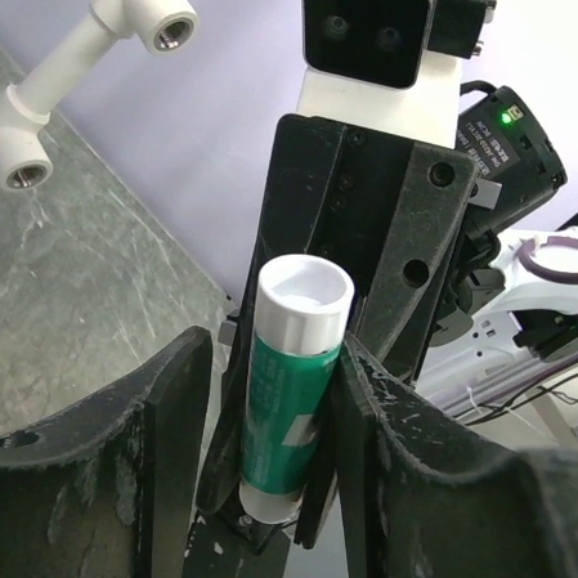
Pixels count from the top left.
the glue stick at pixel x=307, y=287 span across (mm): 16
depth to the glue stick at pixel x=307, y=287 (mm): 113
